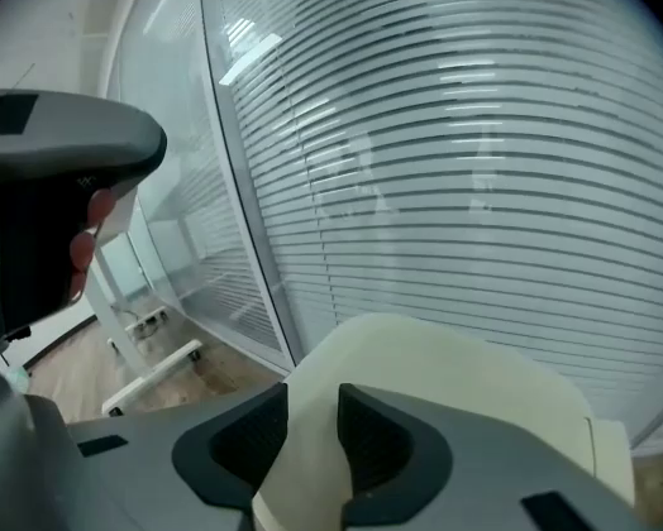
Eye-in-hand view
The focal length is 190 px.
* **the surface at [458, 259] depth value:** 23 cm
* **the surface at [275, 226] depth:** 37 cm
* **estimated depth of the surface at [282, 148]:** 29 cm
* **range to the surface at [387, 129]:** 21 cm
